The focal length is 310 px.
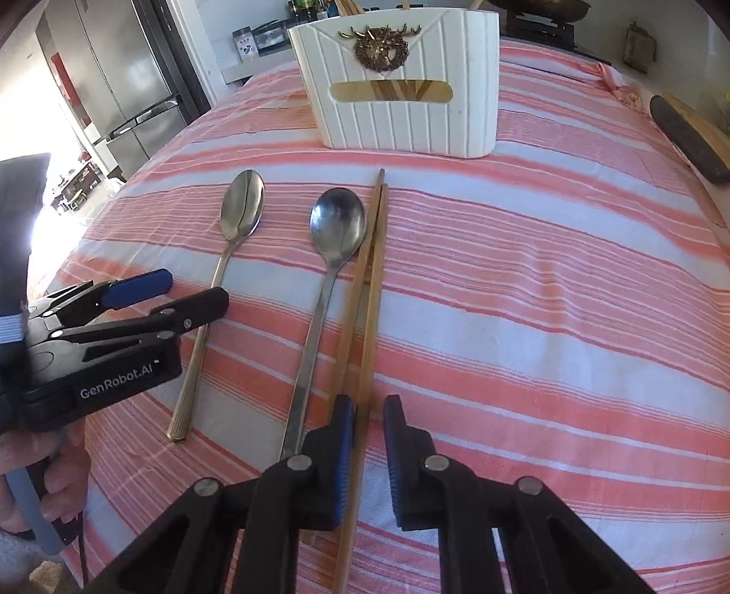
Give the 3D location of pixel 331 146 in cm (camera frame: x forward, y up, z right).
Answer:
(25.4, 13.8, -3.0)

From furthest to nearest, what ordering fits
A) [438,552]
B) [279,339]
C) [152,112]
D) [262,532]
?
1. [152,112]
2. [279,339]
3. [438,552]
4. [262,532]

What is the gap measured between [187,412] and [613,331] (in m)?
0.230

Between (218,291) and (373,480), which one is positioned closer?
(373,480)

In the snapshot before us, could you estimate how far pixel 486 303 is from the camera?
143mm

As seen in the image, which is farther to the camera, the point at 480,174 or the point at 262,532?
the point at 480,174

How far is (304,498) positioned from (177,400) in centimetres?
11.7

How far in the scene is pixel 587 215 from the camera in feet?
0.541

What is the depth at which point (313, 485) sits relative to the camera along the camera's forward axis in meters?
0.069

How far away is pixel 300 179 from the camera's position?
0.234m

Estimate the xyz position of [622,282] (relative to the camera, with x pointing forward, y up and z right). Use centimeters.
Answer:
(13.3, 1.3, 15.3)

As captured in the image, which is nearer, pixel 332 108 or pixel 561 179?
pixel 561 179

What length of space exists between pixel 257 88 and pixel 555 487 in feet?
2.459

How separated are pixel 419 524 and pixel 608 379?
11.5 cm

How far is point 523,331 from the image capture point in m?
0.131

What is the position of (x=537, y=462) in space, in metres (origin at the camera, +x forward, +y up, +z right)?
(0.097, -0.066, 0.071)

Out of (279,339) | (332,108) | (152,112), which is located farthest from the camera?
(152,112)

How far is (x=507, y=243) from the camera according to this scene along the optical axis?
0.533 feet

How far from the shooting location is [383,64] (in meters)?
0.171

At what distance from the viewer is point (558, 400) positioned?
0.357ft

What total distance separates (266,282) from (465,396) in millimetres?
125

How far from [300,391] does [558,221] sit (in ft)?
0.609

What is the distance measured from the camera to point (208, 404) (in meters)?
0.135
